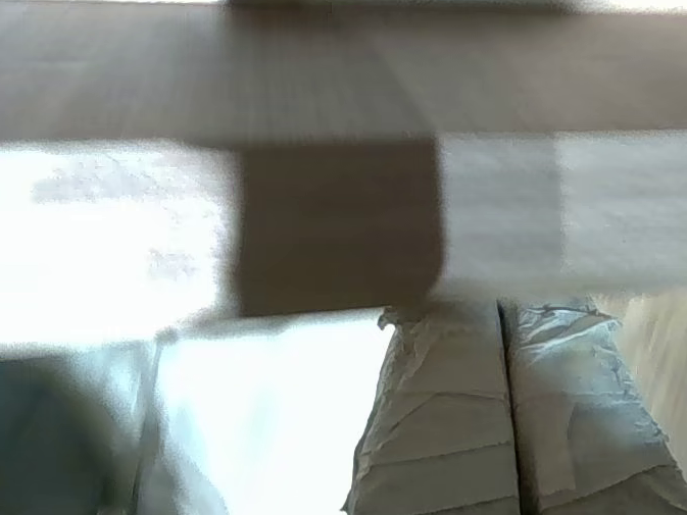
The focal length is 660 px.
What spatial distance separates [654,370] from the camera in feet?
1.62

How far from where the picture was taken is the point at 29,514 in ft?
1.78

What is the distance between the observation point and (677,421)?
0.47 m

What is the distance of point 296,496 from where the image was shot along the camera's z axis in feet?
2.66

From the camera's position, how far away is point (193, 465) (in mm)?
762

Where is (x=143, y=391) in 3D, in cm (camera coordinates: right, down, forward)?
(-19.9, 13.4, 69.5)

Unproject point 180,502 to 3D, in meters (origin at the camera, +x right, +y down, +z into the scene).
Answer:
(-0.185, 0.281, 0.787)

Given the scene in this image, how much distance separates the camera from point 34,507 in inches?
21.70

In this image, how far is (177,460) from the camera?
0.76m

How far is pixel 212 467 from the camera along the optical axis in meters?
0.77

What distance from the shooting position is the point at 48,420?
0.62 meters
